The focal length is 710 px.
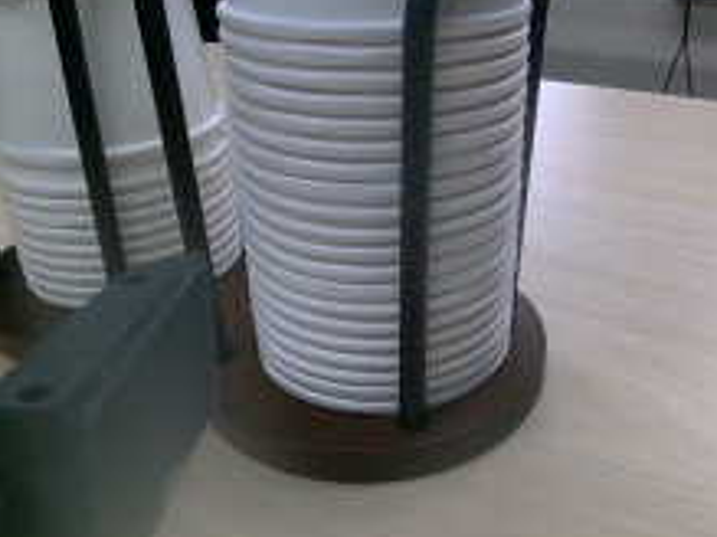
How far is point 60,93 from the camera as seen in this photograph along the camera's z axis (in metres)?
0.212

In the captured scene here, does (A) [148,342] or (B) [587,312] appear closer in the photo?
(A) [148,342]

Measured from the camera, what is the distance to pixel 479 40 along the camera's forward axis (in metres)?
0.147

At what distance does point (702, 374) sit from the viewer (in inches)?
8.26

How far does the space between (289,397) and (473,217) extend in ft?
0.231

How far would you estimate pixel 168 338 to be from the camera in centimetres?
8.3

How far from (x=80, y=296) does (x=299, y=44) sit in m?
0.132

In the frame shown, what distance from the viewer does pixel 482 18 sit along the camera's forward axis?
14.5 cm

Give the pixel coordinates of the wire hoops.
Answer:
[423, 165]

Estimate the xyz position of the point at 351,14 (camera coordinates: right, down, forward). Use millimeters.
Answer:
(-1, -50, 140)

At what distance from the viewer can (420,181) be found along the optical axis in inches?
5.80

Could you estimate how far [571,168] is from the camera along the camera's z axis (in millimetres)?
366

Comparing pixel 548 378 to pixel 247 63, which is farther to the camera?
pixel 548 378

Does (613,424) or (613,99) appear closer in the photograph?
(613,424)

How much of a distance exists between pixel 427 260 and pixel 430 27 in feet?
0.166

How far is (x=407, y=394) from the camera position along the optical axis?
0.176 m

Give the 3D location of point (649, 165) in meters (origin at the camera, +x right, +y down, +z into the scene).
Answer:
(0.155, -0.055, 0.365)

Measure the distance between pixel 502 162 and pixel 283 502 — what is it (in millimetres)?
99
